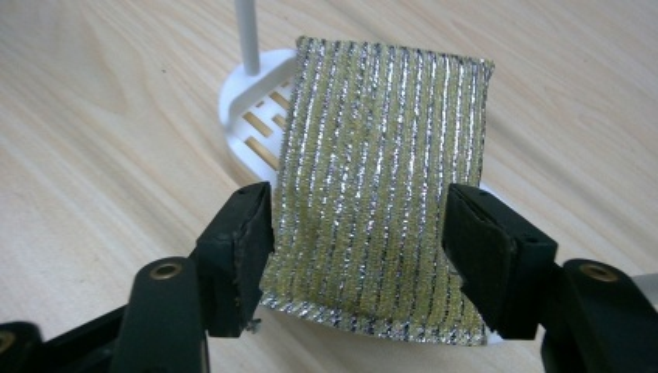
Give me the direct distance from the yellow scouring sponge at (x=380, y=170) to the white rack at (x=250, y=98). -> Best guess: 7.5cm.
Is the yellow scouring sponge at (x=380, y=170) or is the white rack at (x=250, y=98) the farther one from the camera? -> It's the white rack.
Pixel (x=183, y=272) is how far from the camera? -> Depth: 6.4cm.
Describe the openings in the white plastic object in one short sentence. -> It has rows of narrow slots cut through it.
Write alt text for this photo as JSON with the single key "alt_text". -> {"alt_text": "Black gripper jaws on either side of a gold and silver striped scouring pad, above a white plastic rack on a light wood-grain surface."}
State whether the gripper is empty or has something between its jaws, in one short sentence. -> The gripper has a rectangular pad between its jaws.
